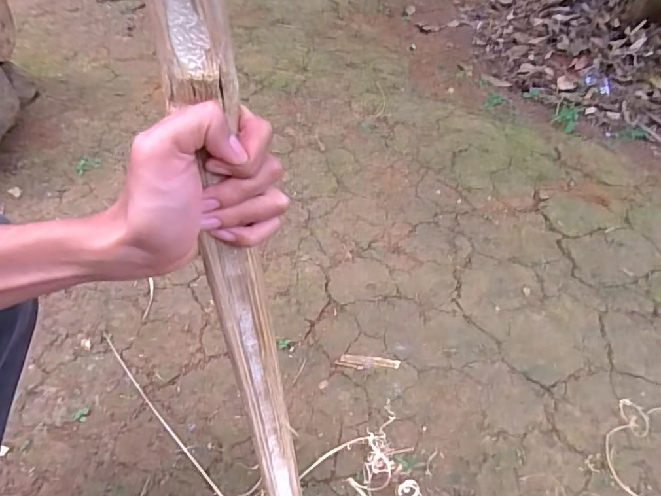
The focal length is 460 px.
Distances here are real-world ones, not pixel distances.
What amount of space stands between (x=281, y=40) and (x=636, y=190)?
1.07 meters

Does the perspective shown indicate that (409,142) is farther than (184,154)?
Yes

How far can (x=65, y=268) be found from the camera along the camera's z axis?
237 millimetres

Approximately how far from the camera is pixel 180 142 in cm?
21.7

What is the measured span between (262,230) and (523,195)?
0.89 metres

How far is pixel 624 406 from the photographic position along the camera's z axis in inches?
27.36

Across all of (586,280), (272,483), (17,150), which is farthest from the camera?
(17,150)

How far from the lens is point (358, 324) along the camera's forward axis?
770mm

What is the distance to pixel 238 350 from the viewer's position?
0.33m

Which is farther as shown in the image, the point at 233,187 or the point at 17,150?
the point at 17,150

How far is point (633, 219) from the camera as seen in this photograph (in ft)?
3.28

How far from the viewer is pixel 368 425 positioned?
0.64 meters

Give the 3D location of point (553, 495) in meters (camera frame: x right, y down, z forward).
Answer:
(0.291, 0.323, 0.606)

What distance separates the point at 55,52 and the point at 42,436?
3.675 feet

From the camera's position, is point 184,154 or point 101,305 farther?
point 101,305

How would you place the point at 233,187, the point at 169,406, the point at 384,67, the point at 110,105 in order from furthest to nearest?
the point at 384,67
the point at 110,105
the point at 169,406
the point at 233,187

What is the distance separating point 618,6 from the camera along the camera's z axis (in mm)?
1804

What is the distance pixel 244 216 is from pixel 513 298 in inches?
27.09

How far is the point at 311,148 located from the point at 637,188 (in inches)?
30.44

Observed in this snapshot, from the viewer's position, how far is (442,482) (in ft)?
2.00

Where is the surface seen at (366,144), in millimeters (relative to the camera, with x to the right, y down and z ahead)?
(89, -253, 1133)

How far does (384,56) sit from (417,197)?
70.5cm

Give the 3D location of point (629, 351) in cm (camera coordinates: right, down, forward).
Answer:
(49.2, 17.0, 76.3)
